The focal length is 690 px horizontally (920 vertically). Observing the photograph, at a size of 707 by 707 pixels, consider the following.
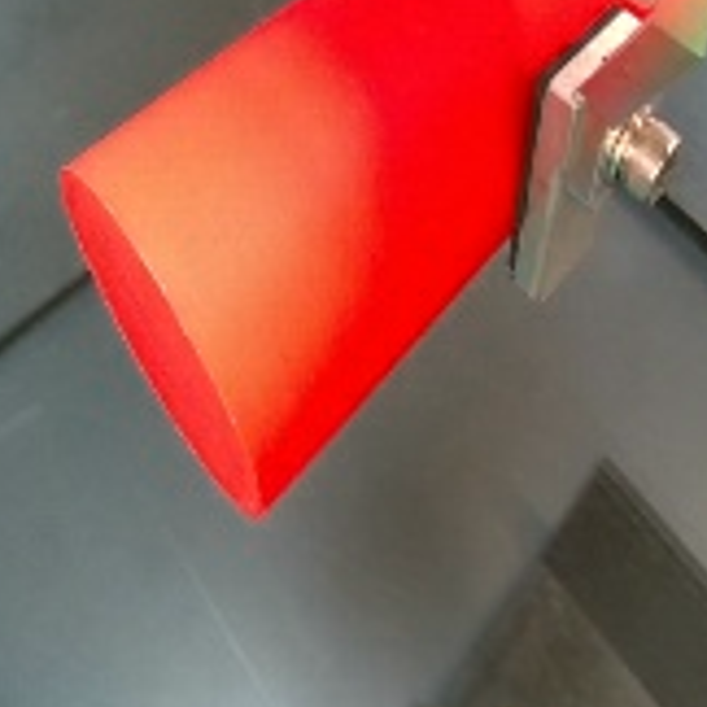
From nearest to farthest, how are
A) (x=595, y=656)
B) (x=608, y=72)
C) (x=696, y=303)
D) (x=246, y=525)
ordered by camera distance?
(x=608, y=72) → (x=595, y=656) → (x=246, y=525) → (x=696, y=303)

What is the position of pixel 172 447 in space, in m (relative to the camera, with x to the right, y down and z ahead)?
(-0.075, 0.029, 0.296)

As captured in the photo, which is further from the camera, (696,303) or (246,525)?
(696,303)

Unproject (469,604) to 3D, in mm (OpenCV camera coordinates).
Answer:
(45, 73, 267)

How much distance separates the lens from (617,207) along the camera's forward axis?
33.4 cm

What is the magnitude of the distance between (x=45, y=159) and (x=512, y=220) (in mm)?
243

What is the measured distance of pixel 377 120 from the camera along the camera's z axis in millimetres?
110

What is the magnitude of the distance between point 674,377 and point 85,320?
0.268m

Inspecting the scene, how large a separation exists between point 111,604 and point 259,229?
0.679ft

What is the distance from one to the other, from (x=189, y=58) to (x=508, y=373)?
18.7 cm

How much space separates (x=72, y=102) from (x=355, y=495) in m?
0.180

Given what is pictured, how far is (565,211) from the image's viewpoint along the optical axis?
0.405ft

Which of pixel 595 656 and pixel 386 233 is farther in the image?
pixel 595 656

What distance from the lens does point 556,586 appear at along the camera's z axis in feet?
0.857

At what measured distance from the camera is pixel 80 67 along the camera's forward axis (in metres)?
0.305

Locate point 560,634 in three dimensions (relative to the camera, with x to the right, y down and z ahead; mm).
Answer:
(78, 79, 255)

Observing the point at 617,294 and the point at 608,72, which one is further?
the point at 617,294

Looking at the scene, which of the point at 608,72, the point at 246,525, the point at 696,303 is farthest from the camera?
the point at 696,303

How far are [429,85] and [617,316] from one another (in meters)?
0.228

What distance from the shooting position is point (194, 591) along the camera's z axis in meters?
0.274

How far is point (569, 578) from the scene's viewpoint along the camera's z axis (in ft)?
0.850

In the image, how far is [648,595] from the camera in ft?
0.794

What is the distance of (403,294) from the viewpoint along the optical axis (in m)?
0.116
